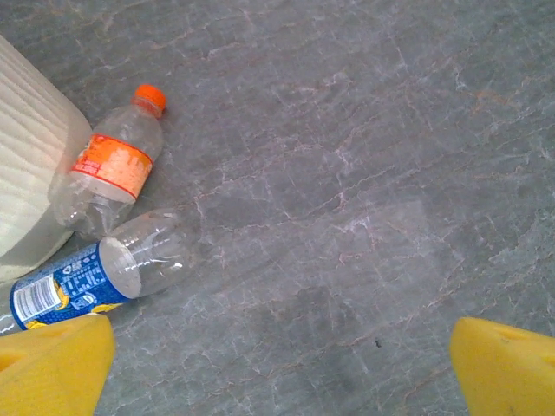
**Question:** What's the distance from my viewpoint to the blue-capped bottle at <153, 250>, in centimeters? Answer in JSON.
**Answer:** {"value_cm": 27.1}

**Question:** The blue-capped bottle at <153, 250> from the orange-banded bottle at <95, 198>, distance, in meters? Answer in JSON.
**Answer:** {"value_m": 0.070}

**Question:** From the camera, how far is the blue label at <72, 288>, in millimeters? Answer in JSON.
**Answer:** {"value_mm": 256}

